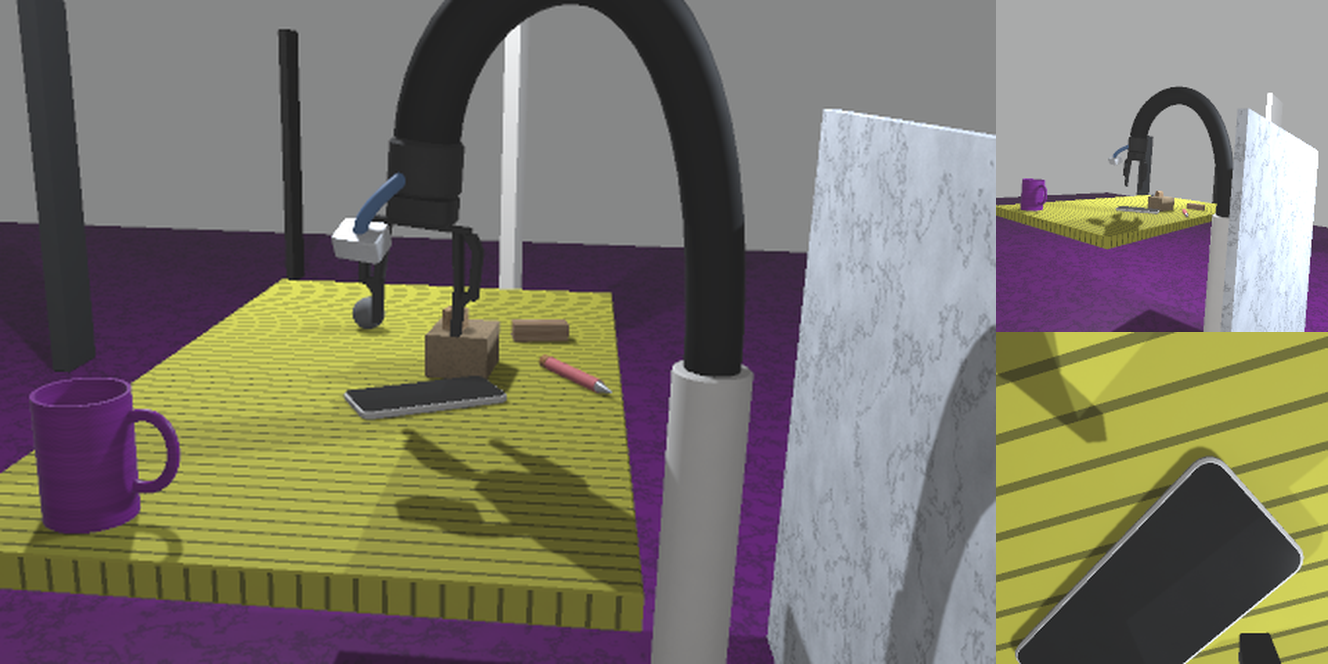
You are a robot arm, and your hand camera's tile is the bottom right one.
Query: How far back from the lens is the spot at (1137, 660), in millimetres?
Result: 192 mm or so.
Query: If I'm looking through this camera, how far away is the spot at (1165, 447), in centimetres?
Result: 17.3 cm from the camera.
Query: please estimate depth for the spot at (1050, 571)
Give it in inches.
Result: Looks like 7.5 in.
